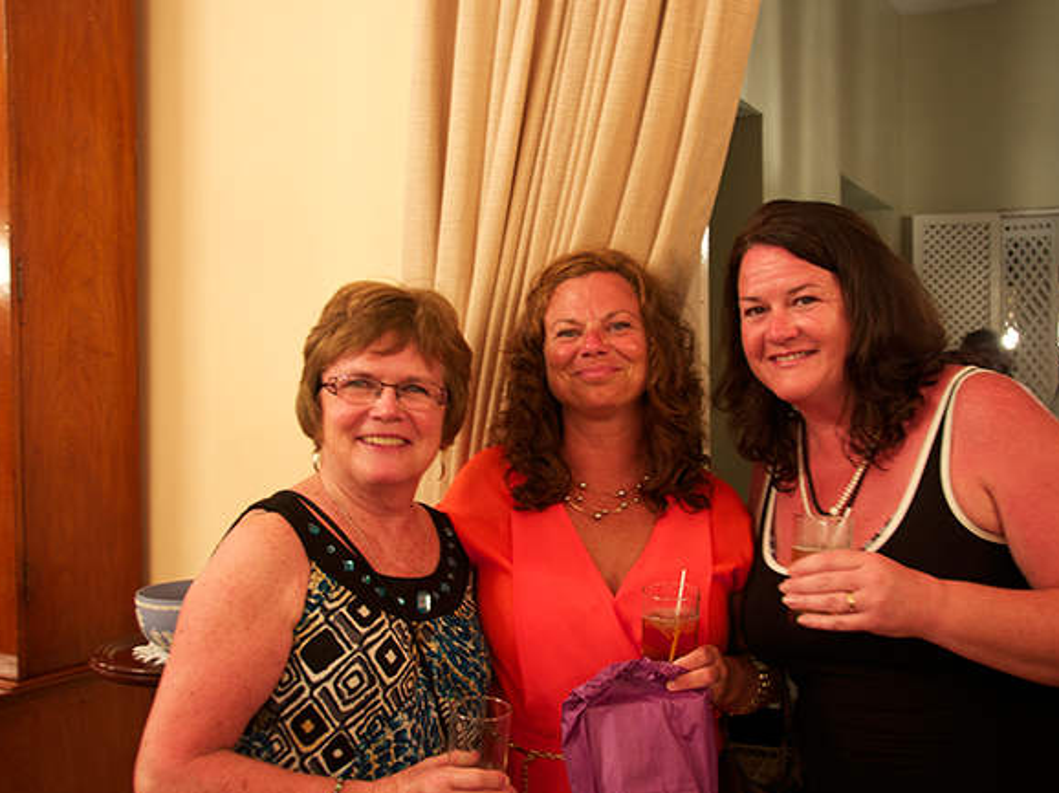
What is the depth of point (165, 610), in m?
1.741
